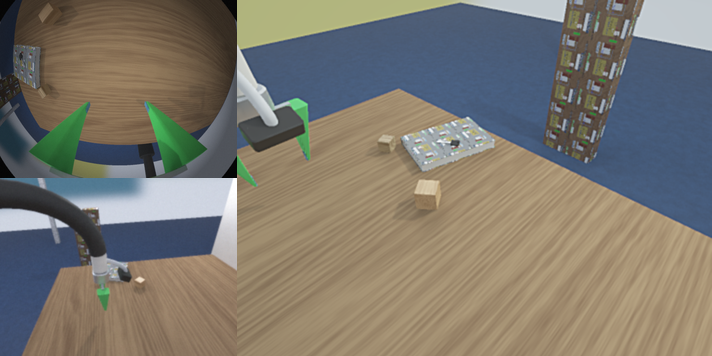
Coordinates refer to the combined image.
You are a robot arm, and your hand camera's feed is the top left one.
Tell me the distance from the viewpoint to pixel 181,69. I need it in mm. ~166 mm
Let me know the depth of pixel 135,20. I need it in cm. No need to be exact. ~12 cm
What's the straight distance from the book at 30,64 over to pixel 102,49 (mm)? ~212 mm
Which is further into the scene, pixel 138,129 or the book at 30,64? pixel 138,129
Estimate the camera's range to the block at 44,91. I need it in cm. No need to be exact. ~16 cm
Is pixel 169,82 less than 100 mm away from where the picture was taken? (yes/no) no
